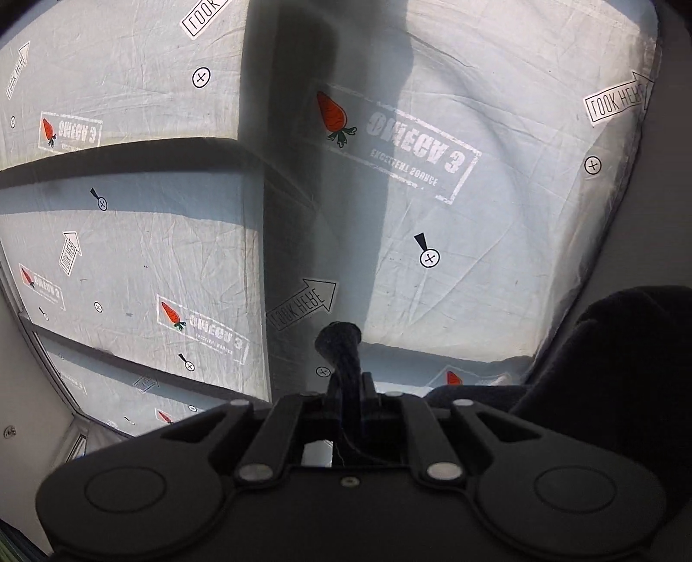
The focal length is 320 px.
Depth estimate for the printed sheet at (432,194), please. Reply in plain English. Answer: From where the picture was taken, the printed sheet at (432,194) is about 0.387 metres away.
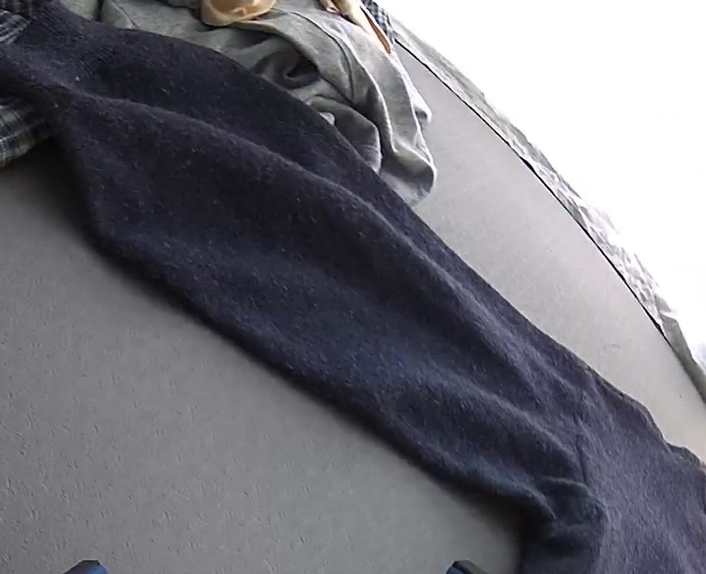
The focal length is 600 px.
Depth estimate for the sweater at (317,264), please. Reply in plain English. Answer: From where the picture was taken, the sweater at (317,264) is about 0.305 metres away.
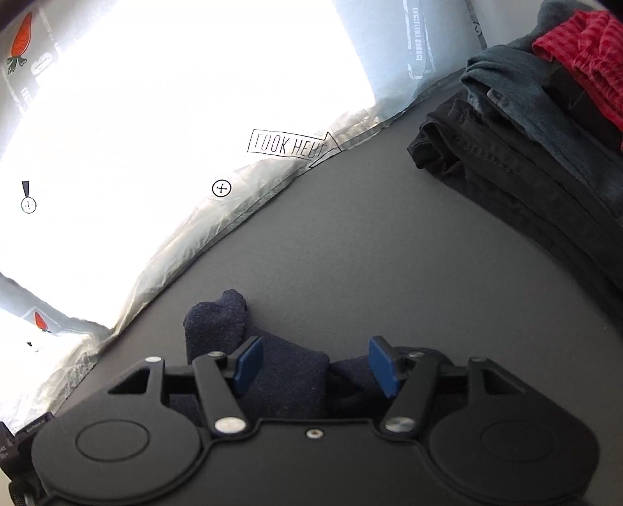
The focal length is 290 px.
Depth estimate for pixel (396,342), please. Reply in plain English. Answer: From where the picture was taken, pixel (396,342) is about 0.252 metres away.
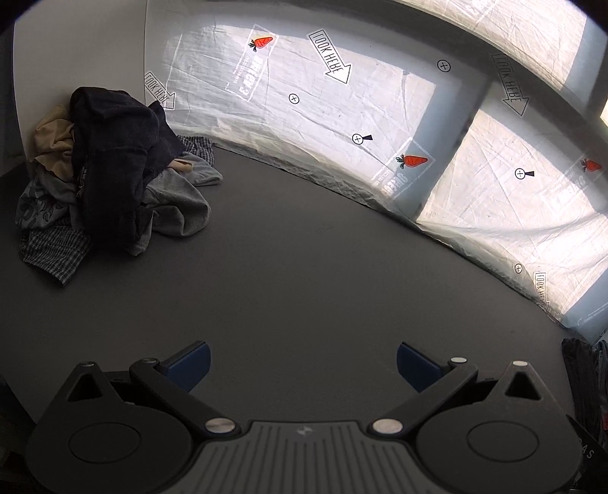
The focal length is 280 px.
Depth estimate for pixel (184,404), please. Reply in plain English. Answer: From where the picture was taken, pixel (184,404) is about 0.069 metres away.
